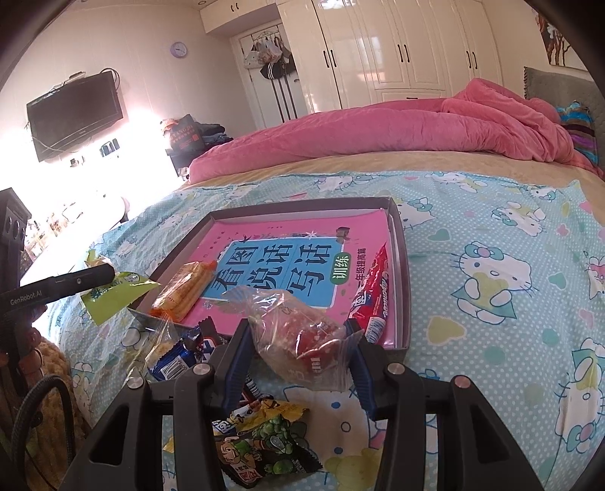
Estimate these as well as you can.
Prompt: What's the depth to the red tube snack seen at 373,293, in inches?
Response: 7.0 in

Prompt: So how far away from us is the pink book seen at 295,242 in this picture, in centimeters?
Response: 30.6 cm

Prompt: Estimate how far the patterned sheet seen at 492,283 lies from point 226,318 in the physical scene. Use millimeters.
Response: 278 mm

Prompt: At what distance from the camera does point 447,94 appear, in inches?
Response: 62.7 in

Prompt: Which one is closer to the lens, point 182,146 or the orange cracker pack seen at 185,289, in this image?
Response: The orange cracker pack seen at 185,289

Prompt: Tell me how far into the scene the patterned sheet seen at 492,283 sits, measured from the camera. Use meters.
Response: 0.176 m

